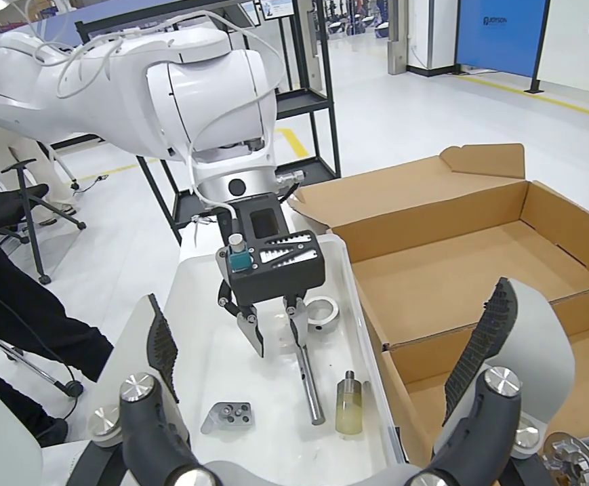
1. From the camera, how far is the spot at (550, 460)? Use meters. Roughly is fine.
0.21
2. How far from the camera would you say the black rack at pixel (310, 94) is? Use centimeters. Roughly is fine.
150
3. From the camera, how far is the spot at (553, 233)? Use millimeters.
429
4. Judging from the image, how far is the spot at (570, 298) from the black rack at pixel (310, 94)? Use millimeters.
1419
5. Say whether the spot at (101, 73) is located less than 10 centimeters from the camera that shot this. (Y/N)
N
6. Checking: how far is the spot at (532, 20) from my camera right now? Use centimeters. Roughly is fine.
319
